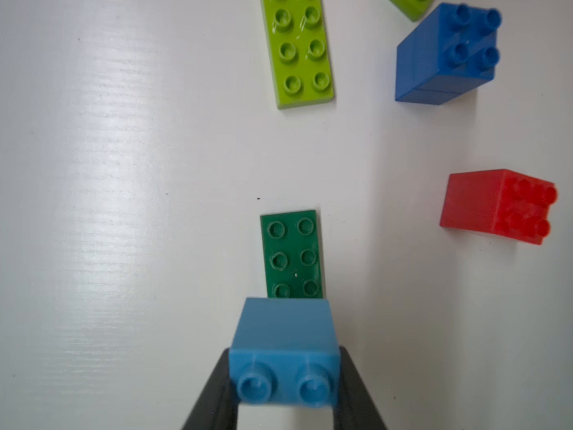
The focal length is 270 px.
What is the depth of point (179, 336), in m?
0.16
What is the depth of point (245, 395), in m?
0.07
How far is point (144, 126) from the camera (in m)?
0.15
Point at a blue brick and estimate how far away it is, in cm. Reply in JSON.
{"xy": [284, 351], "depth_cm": 7.5}
